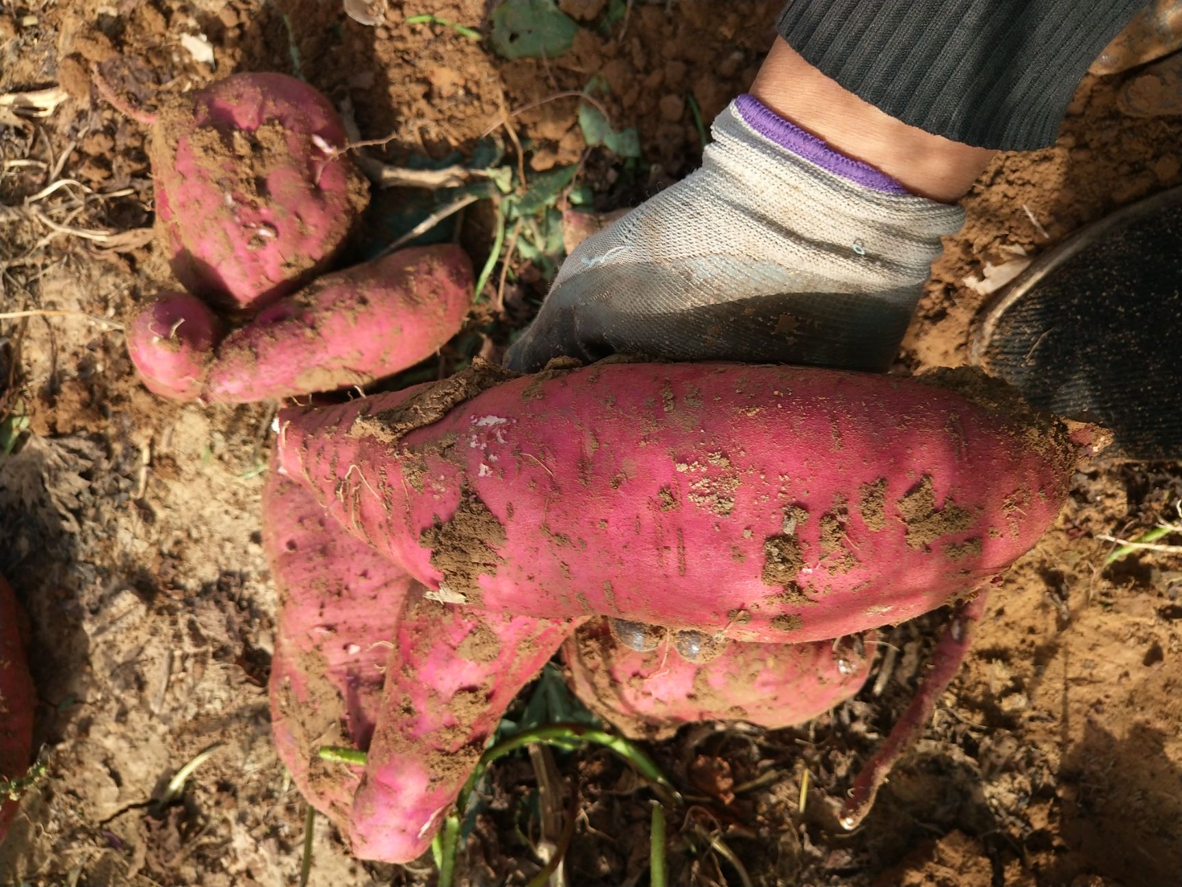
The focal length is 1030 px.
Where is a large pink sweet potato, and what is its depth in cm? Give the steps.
Position in the image: (693, 493)
Opposite edges: (279, 458), (1059, 505)
Span in the image = √((1059 - 279)² + (505 - 458)²) = 781 px
True span ≈ 24.5 cm
Distance = focal length × true span / span in the image = 1030 × 24.5 / 781 = 32.3 cm
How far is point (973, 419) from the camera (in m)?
0.314
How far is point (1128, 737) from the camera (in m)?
0.417
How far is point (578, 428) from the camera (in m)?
0.331
